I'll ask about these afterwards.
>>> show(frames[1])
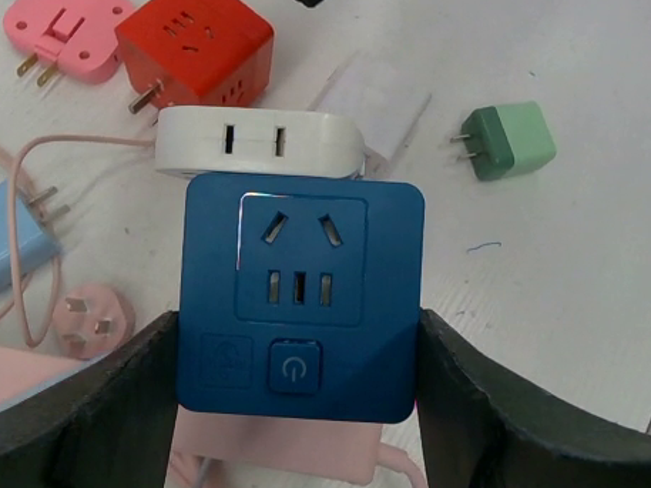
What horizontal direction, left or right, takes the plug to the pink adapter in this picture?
left
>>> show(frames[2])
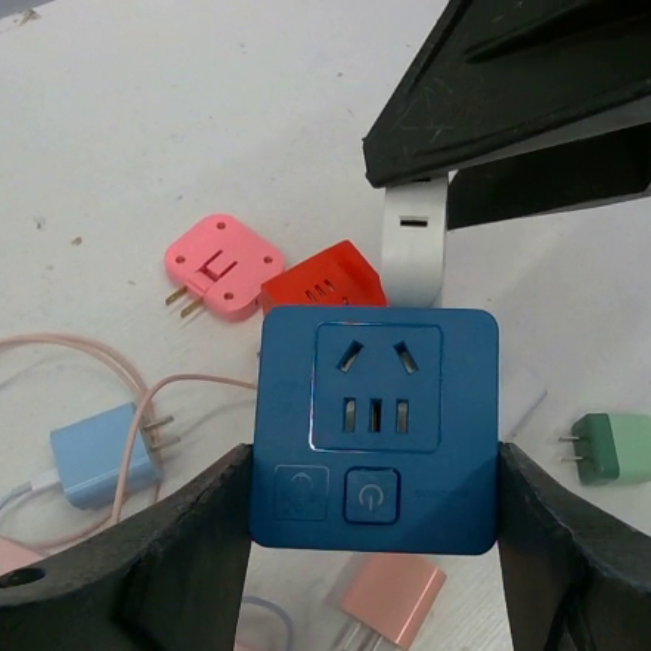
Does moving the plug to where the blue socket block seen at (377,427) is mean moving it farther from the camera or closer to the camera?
closer
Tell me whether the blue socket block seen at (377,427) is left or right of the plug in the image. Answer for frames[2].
right
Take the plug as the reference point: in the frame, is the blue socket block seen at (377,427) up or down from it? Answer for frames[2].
down
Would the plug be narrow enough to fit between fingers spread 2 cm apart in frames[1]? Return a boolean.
false
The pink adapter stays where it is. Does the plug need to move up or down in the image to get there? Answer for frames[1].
up
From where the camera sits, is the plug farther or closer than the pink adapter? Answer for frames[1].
closer
